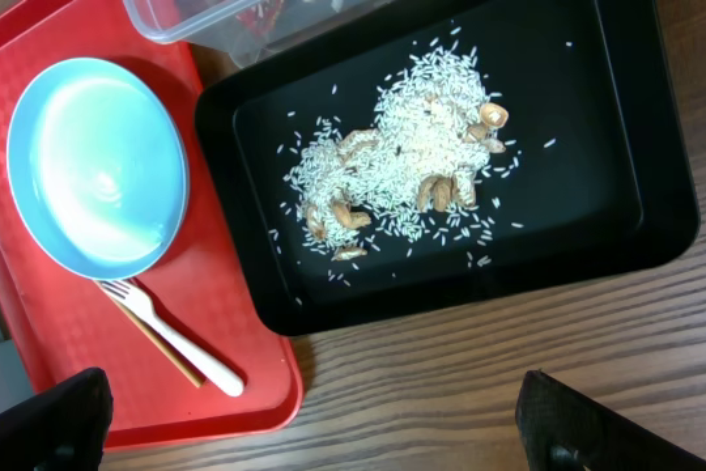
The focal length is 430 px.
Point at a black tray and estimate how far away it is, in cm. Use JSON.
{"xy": [598, 195], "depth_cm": 26.6}
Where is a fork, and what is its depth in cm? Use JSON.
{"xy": [122, 289], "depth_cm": 38.6}
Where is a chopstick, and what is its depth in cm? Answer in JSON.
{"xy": [196, 380], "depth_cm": 38.0}
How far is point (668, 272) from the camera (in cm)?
26.5
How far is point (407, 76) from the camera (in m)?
0.284
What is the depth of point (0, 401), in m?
0.426
